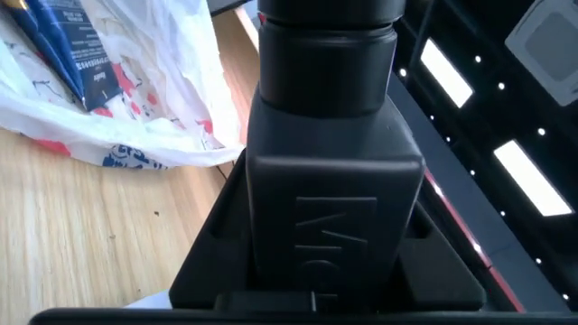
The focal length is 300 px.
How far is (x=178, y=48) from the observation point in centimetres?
38.2

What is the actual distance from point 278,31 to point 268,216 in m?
0.040

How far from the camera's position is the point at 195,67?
38.9 centimetres

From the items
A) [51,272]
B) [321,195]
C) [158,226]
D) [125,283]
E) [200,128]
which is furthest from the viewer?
[200,128]

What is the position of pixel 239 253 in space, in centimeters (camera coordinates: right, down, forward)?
(-1.3, 2.2, 7.6)

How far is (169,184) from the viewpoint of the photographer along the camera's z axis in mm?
328

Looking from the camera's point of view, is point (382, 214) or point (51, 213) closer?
point (382, 214)

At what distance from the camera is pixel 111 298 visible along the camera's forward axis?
0.184 m

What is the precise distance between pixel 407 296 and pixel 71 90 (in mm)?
281

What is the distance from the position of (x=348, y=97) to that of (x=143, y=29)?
39.3 cm

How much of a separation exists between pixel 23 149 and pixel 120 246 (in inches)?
3.38

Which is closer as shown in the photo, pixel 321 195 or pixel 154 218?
pixel 321 195

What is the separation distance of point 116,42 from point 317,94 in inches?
15.67

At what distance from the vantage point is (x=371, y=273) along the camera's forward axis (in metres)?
0.075

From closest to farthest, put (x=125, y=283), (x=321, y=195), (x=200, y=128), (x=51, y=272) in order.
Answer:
(x=321, y=195) → (x=51, y=272) → (x=125, y=283) → (x=200, y=128)

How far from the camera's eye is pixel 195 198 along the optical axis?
0.374 metres

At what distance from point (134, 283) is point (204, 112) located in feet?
0.834

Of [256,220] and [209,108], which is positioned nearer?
[256,220]

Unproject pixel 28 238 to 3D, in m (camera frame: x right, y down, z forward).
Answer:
(-0.137, 0.038, 0.155)

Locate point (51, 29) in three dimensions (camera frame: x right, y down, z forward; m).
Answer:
(-0.182, -0.106, 0.225)

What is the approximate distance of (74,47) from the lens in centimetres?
24.1

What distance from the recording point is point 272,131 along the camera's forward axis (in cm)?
6.5

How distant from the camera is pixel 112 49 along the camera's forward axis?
0.348 m
